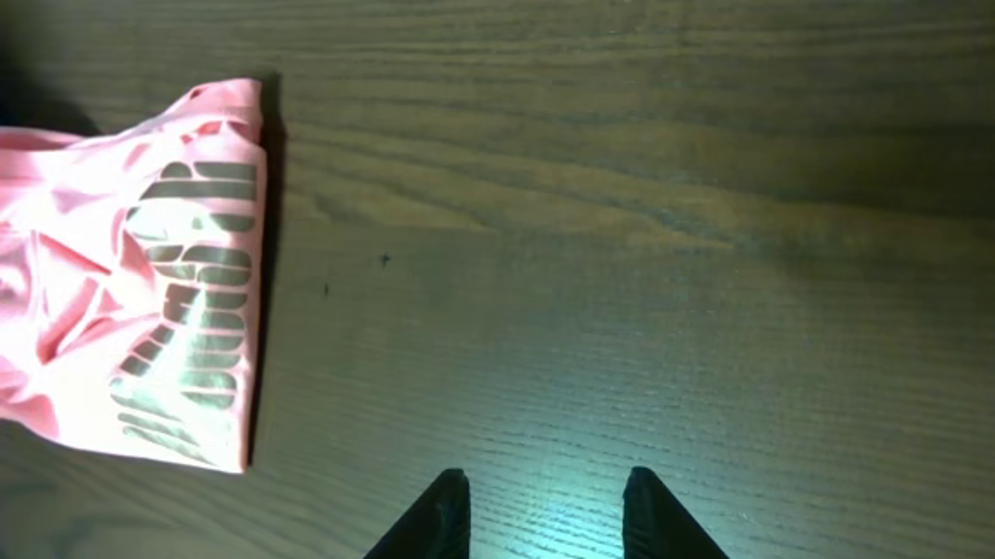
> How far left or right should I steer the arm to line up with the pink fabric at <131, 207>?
left: 23.1 cm
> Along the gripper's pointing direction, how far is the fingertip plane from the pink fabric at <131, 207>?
~22.8 cm
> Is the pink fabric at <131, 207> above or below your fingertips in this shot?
above
